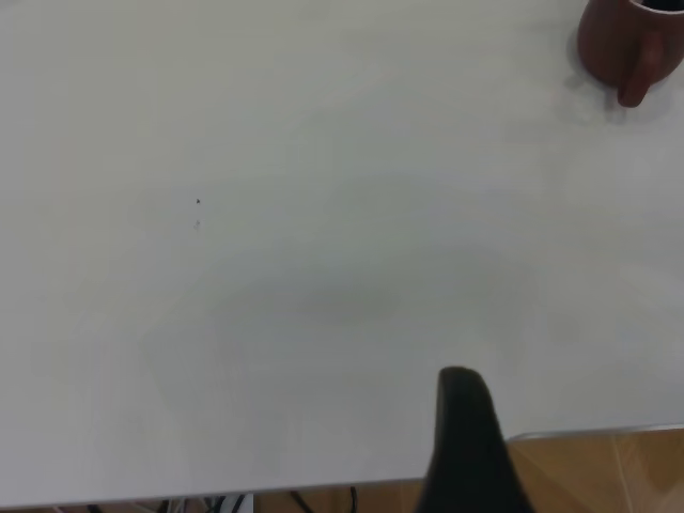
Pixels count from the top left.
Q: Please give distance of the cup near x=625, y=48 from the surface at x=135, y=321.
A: Approximately 0.458 metres.
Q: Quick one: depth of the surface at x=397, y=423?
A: Maybe 0.473 metres.
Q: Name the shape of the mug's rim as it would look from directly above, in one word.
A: Round
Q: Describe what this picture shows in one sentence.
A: A mostly empty white tabletop is seen from above, with a reddish-brown mug at the top right corner, a dark blurry object at the bottom edge, and some cables and brown flooring visible below the table.
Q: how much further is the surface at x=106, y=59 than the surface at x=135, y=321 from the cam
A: 0.114 metres.
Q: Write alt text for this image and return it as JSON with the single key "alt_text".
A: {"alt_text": "Overhead view of a nearly bare white table with a reddish-brown mug in the top right corner and a dark, blurry object at the bottom edge."}
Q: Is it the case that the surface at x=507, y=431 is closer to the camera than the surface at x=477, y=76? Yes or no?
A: Yes
